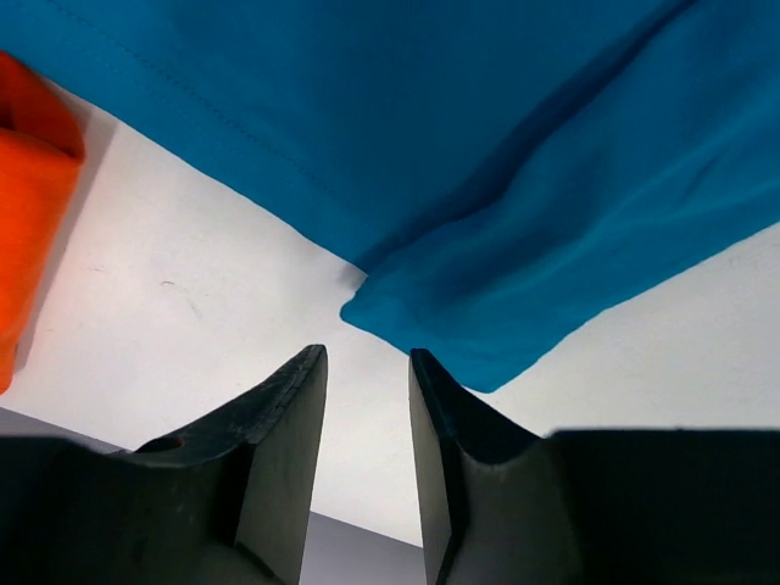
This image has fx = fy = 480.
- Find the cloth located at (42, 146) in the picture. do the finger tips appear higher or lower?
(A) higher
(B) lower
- B
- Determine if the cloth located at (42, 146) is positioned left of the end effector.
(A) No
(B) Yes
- B
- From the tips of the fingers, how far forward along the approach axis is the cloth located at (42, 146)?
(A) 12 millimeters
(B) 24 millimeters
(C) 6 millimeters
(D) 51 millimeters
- B
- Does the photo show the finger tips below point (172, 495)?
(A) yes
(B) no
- B
